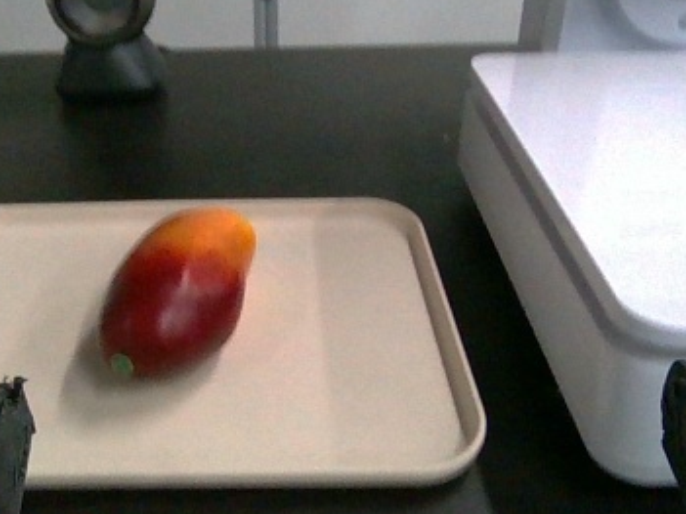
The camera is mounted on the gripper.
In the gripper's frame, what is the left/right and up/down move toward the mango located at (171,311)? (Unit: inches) Left 2.1 inches, down 5.9 inches
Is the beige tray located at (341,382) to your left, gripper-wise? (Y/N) N
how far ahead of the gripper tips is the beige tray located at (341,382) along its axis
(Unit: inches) 8.3 inches
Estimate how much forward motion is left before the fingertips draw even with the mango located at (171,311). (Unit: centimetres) 20.9 centimetres
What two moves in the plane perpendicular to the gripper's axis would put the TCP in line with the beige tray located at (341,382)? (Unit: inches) Right 1.0 inches, down 7.6 inches
